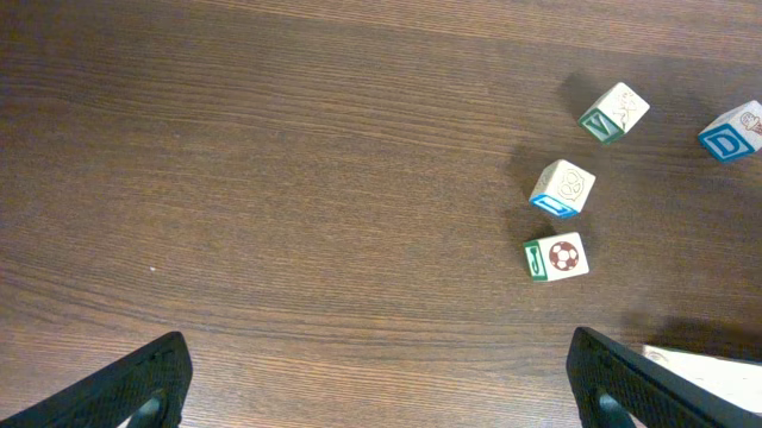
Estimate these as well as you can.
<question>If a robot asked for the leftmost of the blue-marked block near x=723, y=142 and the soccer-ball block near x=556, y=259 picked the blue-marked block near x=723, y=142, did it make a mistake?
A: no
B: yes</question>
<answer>B: yes</answer>
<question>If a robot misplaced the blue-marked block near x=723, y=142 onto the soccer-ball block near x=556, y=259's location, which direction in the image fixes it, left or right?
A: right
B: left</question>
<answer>A: right</answer>
